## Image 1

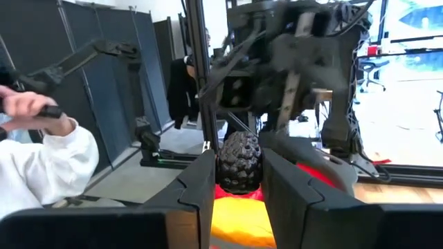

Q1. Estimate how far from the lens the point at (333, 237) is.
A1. about 5.1 cm

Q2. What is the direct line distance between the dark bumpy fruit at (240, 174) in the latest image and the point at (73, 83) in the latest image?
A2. about 259.0 cm

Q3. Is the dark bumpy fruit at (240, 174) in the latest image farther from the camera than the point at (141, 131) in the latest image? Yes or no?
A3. no

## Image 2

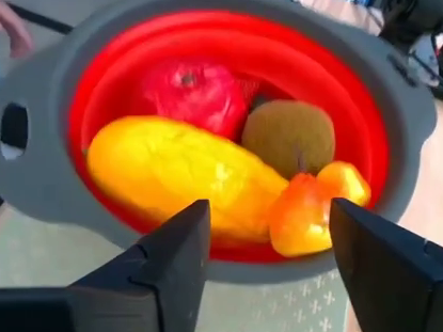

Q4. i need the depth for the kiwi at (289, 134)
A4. about 18.8 cm

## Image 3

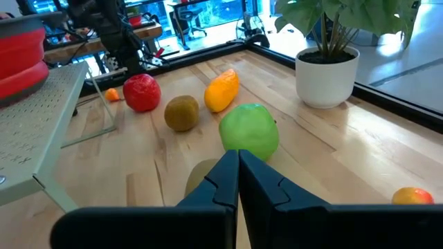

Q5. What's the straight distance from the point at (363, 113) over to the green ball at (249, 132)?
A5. about 21.4 cm

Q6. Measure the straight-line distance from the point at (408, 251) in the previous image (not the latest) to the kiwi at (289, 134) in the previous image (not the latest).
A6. about 12.3 cm

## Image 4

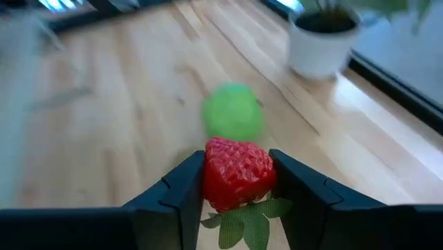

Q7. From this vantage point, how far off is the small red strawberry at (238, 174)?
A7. about 8.9 cm

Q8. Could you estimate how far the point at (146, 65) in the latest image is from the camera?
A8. about 43.7 cm

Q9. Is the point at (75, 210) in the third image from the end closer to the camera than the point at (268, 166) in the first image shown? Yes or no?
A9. no

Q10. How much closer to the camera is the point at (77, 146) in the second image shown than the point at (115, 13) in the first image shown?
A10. 250.9 cm

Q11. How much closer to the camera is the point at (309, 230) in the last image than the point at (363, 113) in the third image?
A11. 28.2 cm

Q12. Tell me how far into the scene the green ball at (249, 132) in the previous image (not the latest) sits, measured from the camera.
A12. about 26.3 cm

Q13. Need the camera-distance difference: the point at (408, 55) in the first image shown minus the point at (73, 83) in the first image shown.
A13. about 145.5 cm

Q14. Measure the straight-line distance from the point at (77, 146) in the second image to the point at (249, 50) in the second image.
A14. about 14.3 cm

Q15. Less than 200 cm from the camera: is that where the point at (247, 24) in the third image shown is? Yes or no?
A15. no

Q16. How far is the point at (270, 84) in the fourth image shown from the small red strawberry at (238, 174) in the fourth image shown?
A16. about 29.9 cm

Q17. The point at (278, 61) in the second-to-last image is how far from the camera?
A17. about 59.8 cm

